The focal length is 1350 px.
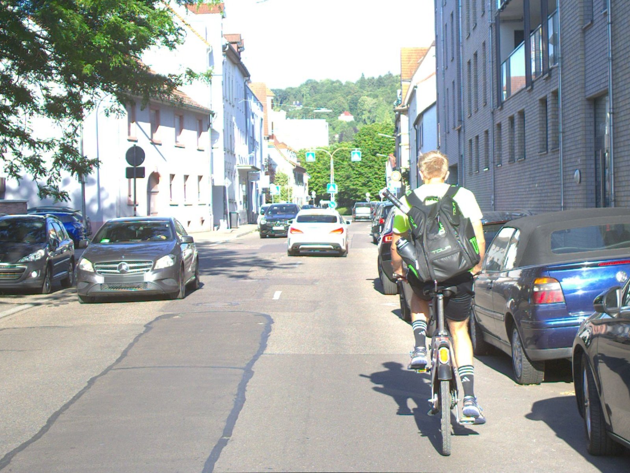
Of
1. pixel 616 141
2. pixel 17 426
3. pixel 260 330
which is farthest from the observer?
pixel 616 141

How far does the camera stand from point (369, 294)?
2395 centimetres

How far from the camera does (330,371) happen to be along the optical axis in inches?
498

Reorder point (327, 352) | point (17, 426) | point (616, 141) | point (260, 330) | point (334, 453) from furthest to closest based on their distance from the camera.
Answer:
point (616, 141)
point (260, 330)
point (327, 352)
point (17, 426)
point (334, 453)

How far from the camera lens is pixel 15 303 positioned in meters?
22.8

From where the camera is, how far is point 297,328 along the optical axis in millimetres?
17210

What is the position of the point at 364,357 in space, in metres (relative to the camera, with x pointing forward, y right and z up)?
(13.95, 0.51, -1.24)

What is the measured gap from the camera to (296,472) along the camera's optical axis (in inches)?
313

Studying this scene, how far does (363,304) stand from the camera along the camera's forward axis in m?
21.5

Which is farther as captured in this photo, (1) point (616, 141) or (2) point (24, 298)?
(1) point (616, 141)

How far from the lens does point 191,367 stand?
13.0 meters

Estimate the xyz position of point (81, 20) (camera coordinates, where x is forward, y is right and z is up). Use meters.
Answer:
(20.24, -3.50, 3.22)

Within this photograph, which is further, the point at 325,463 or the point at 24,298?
the point at 24,298

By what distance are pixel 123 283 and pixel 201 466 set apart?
14.7 m

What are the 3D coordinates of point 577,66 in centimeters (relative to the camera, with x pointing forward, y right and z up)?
(2733, 533, 342)

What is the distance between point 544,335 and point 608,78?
570 inches

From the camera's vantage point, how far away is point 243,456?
842 centimetres

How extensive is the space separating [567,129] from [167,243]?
1062 centimetres

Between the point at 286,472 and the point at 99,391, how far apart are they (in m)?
4.05

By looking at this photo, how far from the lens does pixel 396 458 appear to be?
8.27m

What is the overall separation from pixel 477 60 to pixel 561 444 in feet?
140

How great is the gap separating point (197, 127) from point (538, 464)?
64277 mm

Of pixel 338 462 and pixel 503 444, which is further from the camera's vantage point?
pixel 503 444
